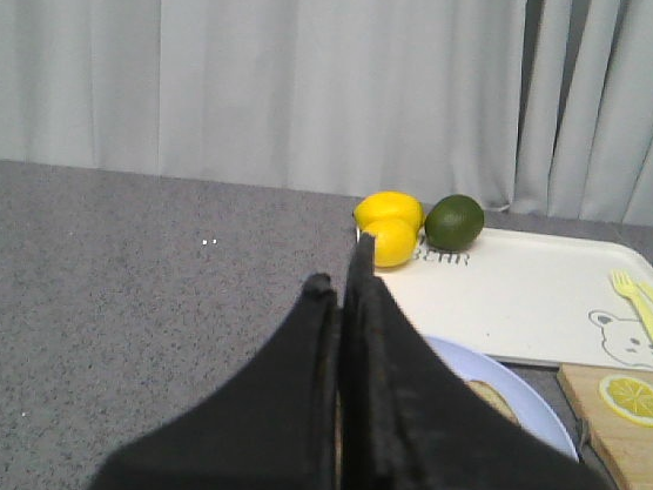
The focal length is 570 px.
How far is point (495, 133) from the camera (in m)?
0.827
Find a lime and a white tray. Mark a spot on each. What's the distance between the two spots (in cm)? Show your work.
Lime: pixel (456, 220), depth ≈ 70.5 cm
White tray: pixel (529, 299), depth ≈ 65.5 cm
Difference across the image ≈ 11.3 cm
Depth difference = 70.5 − 65.5 = 5.0 cm
Distance = √(difference across the image² + depth difference²) = √(11.3² + 5.0²) = 12.4 cm
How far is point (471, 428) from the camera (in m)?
0.067
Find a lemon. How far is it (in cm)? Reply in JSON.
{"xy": [630, 396], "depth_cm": 49.6}
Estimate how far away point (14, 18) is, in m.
0.735
